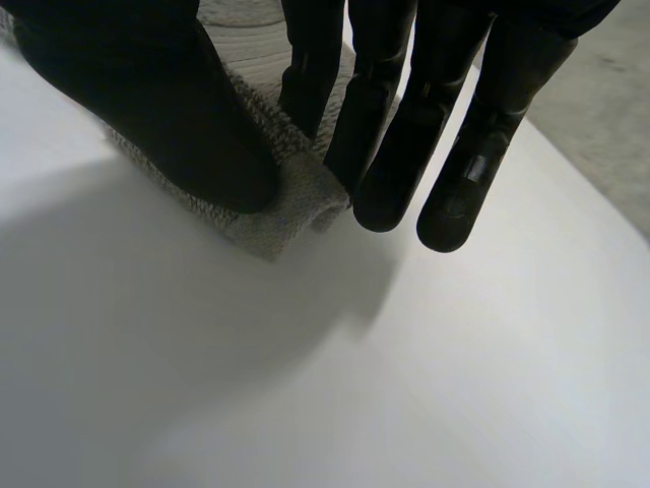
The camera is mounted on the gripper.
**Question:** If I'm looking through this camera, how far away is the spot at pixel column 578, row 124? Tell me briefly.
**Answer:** Looks like 53.8 centimeters.

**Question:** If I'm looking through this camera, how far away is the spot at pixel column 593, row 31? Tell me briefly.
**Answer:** Looks like 49.1 centimeters.

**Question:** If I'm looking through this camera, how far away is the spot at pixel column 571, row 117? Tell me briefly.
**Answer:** Looks like 53.8 centimeters.

